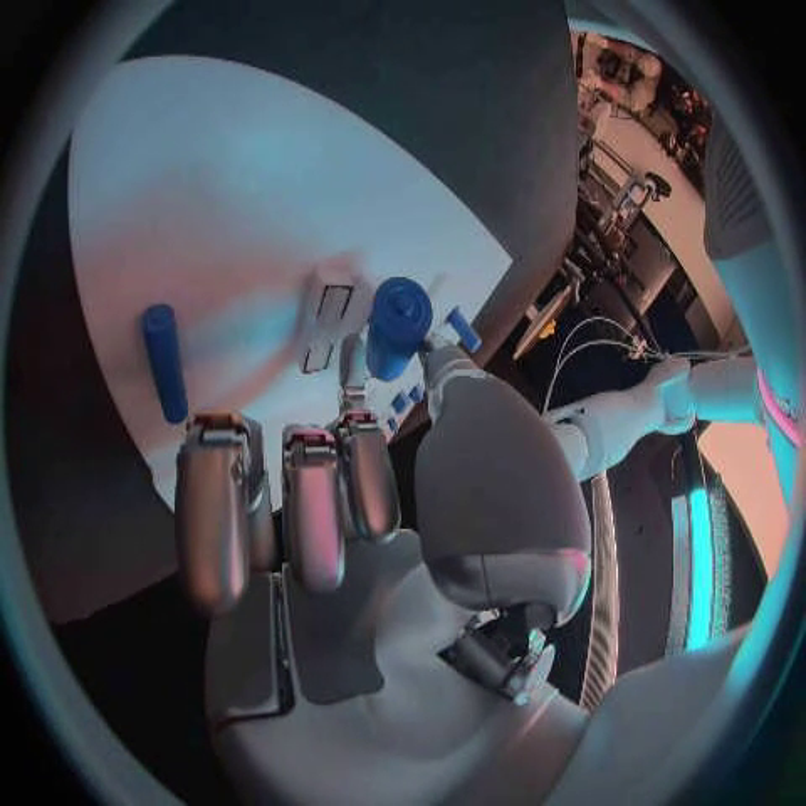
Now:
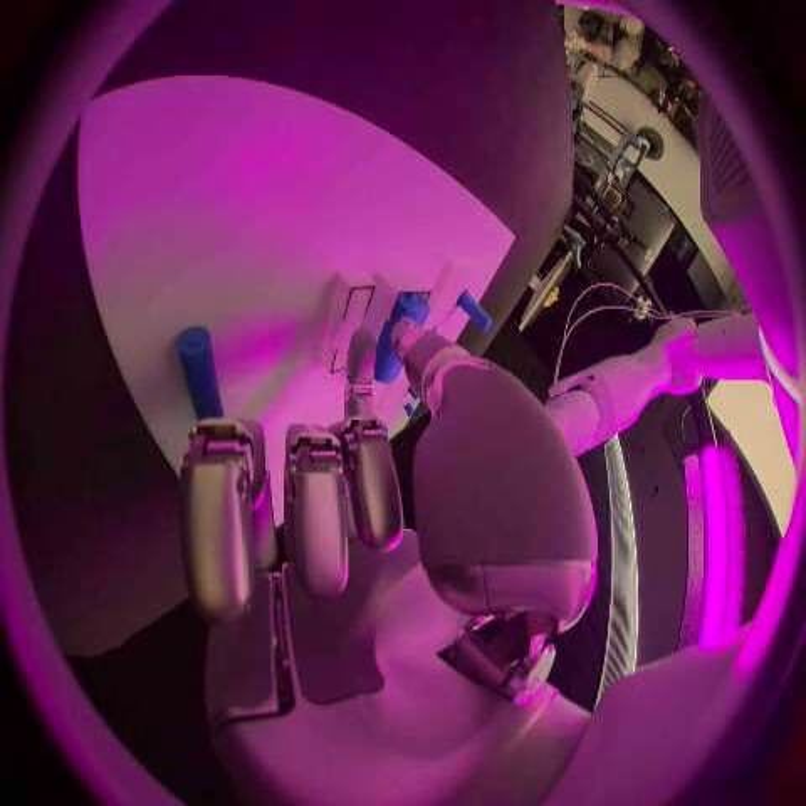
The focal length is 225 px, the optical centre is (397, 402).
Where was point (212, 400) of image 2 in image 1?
[174, 380]
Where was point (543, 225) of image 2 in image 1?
[542, 253]
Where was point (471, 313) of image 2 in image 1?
[461, 332]
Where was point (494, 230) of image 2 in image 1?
[491, 251]
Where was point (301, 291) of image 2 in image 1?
[277, 283]
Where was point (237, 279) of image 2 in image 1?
[211, 262]
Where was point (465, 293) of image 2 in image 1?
[456, 310]
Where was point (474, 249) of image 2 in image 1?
[468, 266]
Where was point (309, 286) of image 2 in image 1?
[286, 279]
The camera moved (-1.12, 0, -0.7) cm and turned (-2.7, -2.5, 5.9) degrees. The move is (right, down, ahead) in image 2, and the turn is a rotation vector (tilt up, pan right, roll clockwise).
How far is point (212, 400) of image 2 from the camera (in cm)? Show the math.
Match in image 1: (174, 380)
Lens distortion: too large to triangulate
Estimated depth: about 8.2 cm
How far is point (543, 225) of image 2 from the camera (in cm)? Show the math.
Match in image 1: (542, 253)
Lens distortion: too large to triangulate
Estimated depth: about 32.8 cm
